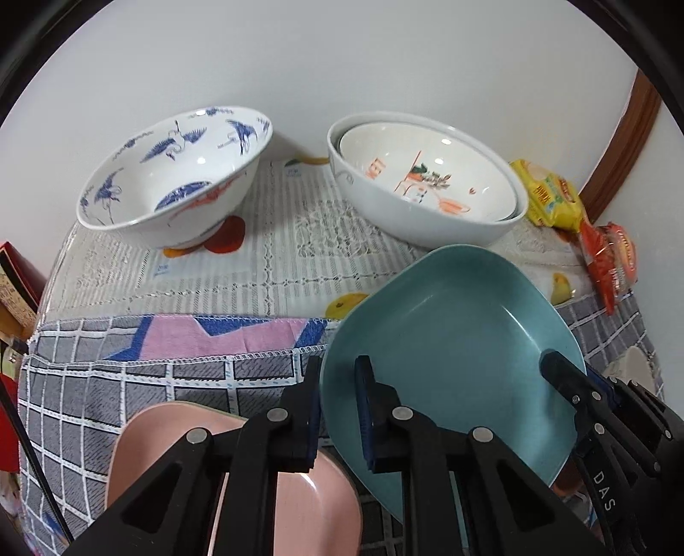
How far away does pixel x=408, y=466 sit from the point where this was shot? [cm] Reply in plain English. The distance from the camera to pixel x=408, y=466 is 5.9 centimetres.
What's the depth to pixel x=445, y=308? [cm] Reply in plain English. The distance from the camera to pixel x=445, y=308 is 14.6 centimetres.
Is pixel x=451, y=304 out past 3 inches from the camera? yes
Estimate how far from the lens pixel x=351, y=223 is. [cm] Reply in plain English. The range from the camera to pixel x=351, y=223 is 23.7 centimetres.
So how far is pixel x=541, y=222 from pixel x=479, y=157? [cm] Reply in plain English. Taking depth into account, pixel x=541, y=222 and pixel x=479, y=157 are 12.7 centimetres apart.
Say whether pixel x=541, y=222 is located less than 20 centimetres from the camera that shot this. no
